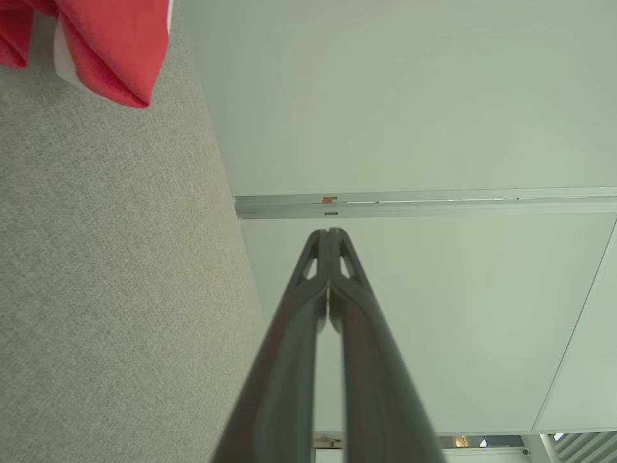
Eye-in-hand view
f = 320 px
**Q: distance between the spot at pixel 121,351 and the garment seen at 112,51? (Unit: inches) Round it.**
around 7 inches

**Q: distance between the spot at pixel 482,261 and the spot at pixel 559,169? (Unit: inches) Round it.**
around 11 inches

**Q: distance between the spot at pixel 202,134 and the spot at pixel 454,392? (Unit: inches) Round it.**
around 48 inches

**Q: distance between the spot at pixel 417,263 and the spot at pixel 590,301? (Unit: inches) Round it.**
around 20 inches

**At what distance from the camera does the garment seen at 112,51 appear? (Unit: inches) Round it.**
around 5 inches

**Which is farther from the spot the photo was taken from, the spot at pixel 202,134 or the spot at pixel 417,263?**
the spot at pixel 417,263

